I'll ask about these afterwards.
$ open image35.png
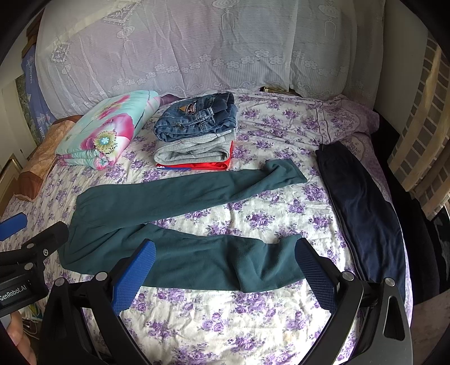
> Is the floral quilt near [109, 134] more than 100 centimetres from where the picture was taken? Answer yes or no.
no
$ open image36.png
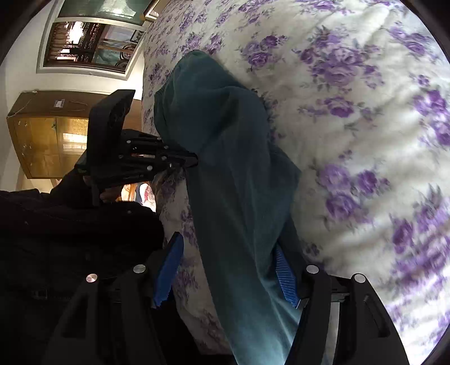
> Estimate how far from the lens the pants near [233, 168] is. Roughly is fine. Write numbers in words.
fifteen centimetres
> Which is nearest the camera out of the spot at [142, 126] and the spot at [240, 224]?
the spot at [240, 224]
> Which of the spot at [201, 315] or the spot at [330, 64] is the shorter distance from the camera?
the spot at [330, 64]
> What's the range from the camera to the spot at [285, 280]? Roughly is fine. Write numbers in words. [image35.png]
thirty-one centimetres
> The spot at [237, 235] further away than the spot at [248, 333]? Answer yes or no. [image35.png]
yes
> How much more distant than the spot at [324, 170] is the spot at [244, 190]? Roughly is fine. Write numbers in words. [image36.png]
three centimetres
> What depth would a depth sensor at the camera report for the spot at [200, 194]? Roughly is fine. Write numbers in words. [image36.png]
twenty centimetres
